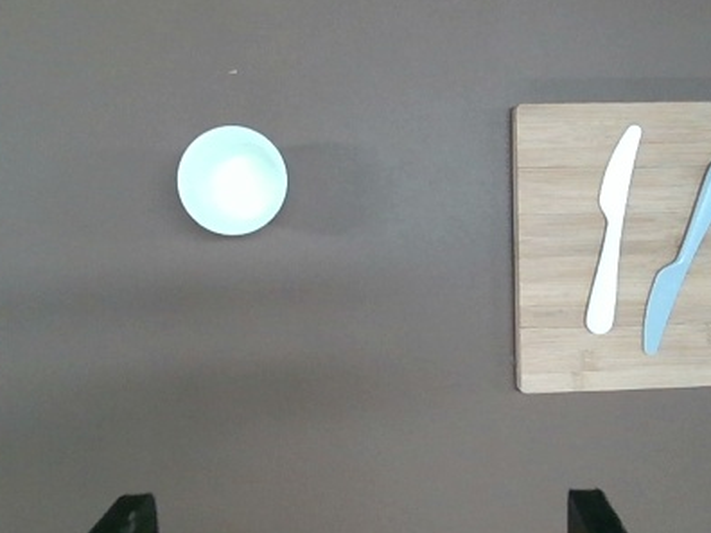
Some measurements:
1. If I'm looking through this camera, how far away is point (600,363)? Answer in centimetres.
56.4 centimetres
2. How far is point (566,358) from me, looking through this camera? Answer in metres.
0.565 metres
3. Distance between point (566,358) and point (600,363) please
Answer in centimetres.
2.9 centimetres
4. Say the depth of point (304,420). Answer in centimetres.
58.5 centimetres
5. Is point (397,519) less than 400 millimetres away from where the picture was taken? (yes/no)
no
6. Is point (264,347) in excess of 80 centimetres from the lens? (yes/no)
no
